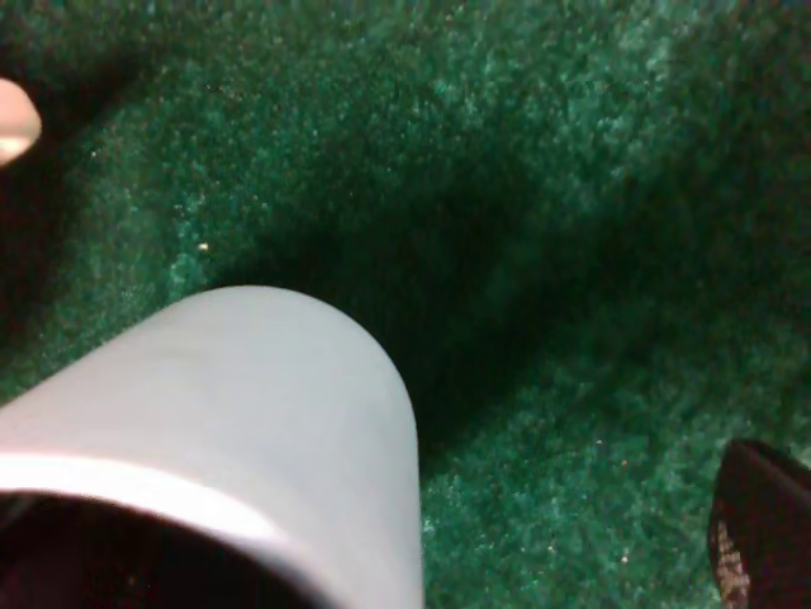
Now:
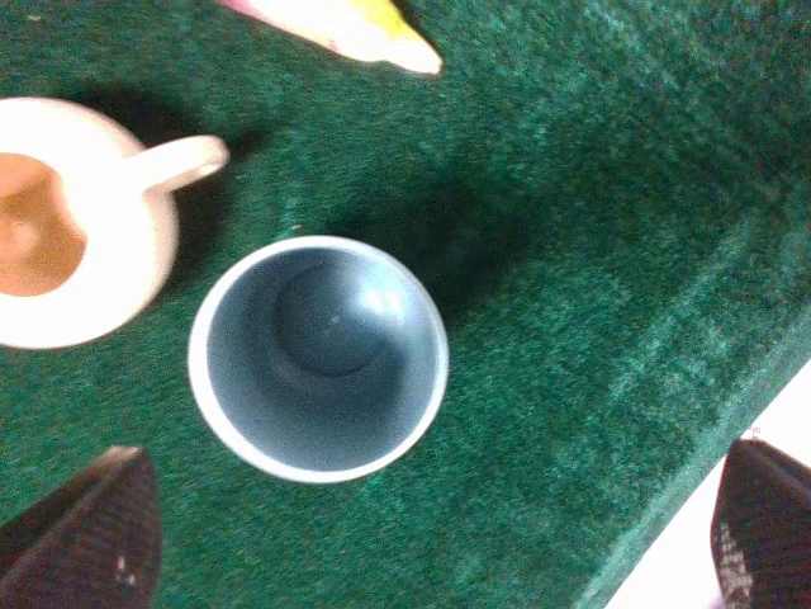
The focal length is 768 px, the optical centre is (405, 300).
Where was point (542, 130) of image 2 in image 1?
[665, 58]
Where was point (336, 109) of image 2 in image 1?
[274, 19]
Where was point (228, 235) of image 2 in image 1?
[76, 265]
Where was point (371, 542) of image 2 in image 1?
out of view
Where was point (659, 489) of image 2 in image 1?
out of view
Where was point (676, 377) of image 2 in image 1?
out of view
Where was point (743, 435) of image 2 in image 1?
out of view
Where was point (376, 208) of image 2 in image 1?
[354, 209]
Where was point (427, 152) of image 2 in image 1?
[448, 104]
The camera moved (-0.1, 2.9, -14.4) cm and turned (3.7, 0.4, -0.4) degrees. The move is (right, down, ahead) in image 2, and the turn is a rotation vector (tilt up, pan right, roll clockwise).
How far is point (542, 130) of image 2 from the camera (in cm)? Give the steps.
Match in image 1: (665, 58)
Lens distortion: small
With the camera's turn undone = (665, 58) rotated by (-3.7, -0.4, 0.4) degrees = (656, 114)
Disparity in x = 656 - 542 = 114 px
Pixels from centre = 656 - 405 = 251 px
Depth = (focal length · move right - pixels from centre · move ahead) / disparity = (768 · (-0.1) - 251 · (-14.4)) / 114 = (-76.8 - (-3614.4)) / 114 = 3537.6 / 114 = 31.0 cm
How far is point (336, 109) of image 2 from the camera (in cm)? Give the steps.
Match in image 1: (274, 19)
Lens distortion: small
With the camera's turn undone = (274, 19) rotated by (-3.7, -0.4, 0.4) degrees = (273, 73)
Disparity in x = 273 - 336 = -63 px
Pixels from centre = 273 - 405 = -132 px
Depth = (focal length · move right - pixels from centre · move ahead) / disparity = (768 · (-0.1) - (-132) · (-14.4)) / (-63) = (-76.8 - 1900.8) / (-63) = -1977.6 / (-63) = 31.4 cm
